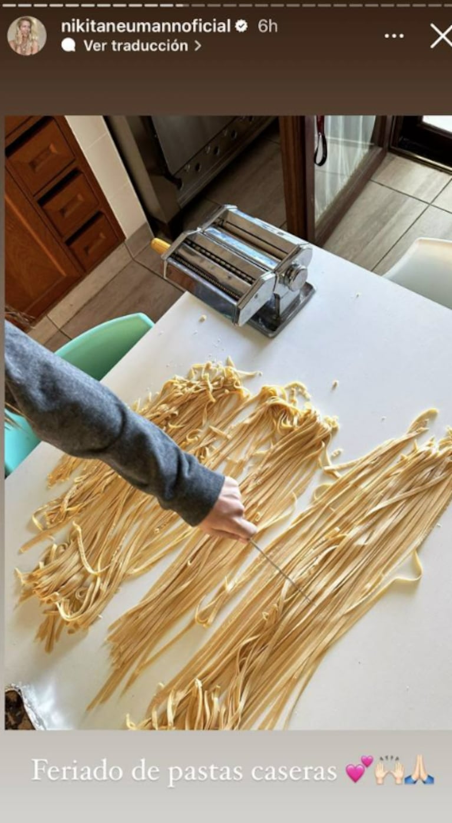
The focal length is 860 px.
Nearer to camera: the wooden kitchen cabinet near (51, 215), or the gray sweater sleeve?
The gray sweater sleeve
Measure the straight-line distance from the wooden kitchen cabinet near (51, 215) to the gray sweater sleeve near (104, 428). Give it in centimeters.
115 cm
